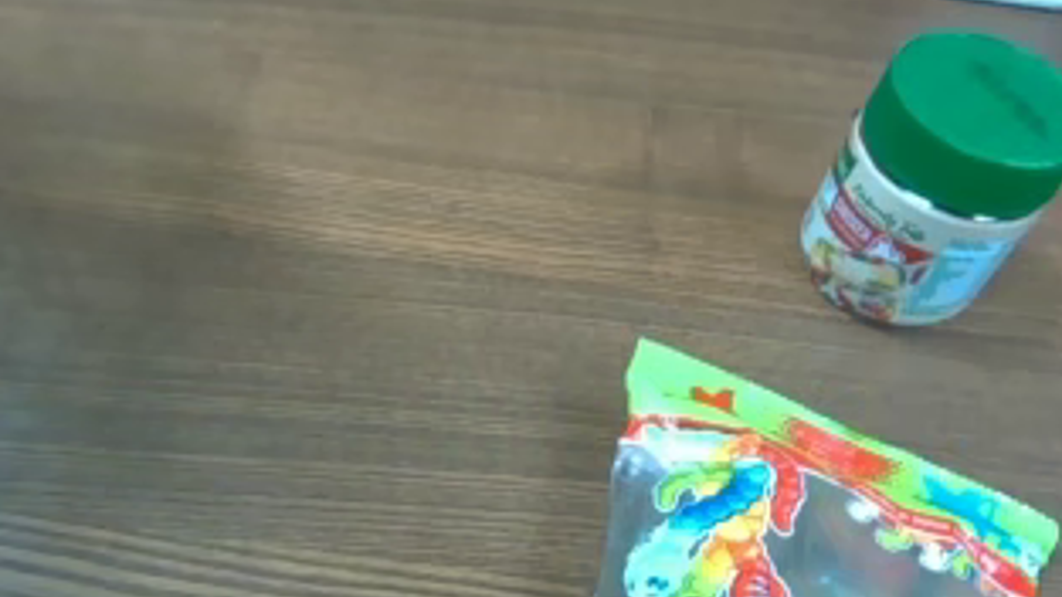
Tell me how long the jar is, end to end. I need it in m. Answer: Probably 0.102 meters.
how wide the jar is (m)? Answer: Somewhere near 0.064 meters.
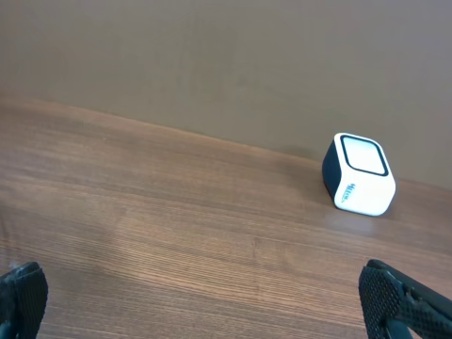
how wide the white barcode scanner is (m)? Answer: Somewhere near 0.114 meters.
